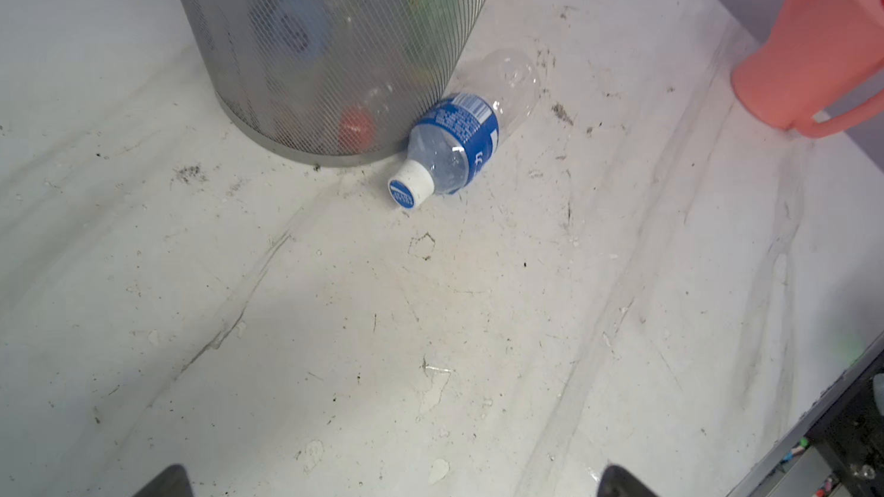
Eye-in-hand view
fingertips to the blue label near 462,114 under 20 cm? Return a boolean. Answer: false
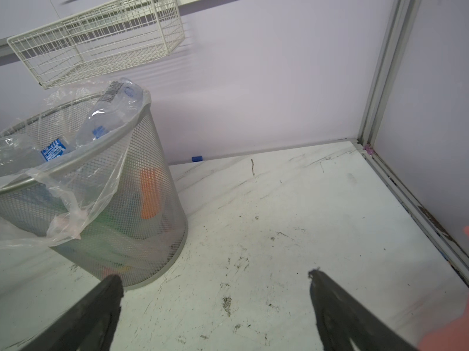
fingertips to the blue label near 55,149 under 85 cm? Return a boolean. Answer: true
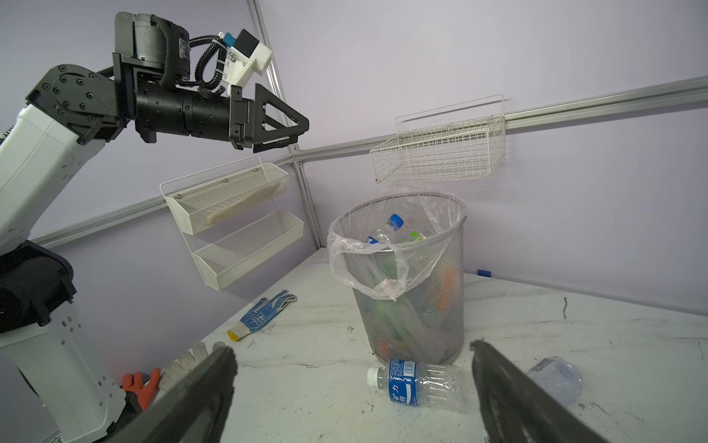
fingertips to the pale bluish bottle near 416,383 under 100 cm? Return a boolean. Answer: true
